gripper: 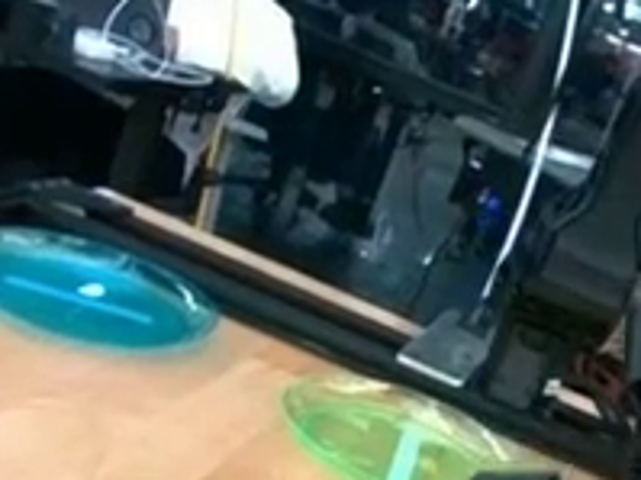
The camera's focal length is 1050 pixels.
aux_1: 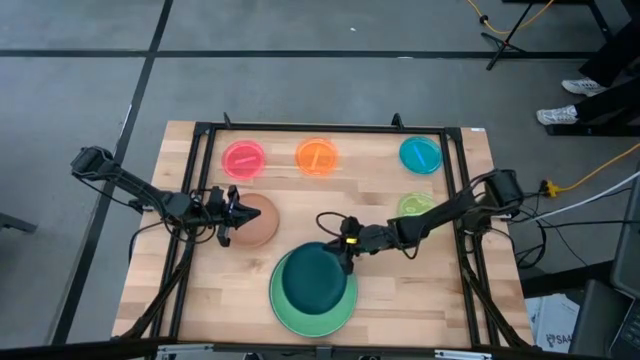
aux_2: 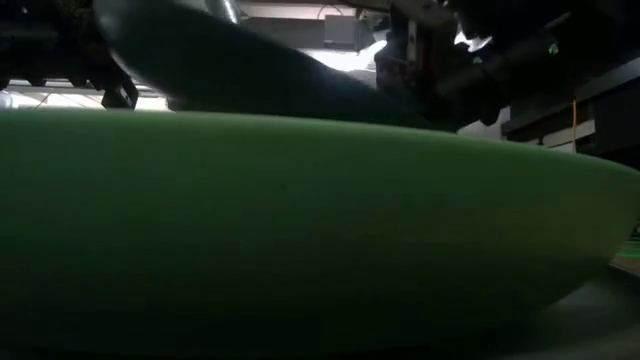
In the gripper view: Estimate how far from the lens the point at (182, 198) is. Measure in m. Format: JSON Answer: {"value_m": 2.63}
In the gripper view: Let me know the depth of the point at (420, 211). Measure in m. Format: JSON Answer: {"value_m": 3.56}
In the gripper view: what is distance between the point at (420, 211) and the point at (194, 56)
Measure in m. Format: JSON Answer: {"value_m": 1.30}
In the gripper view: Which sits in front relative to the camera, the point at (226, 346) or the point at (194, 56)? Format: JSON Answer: {"value": "point at (226, 346)"}
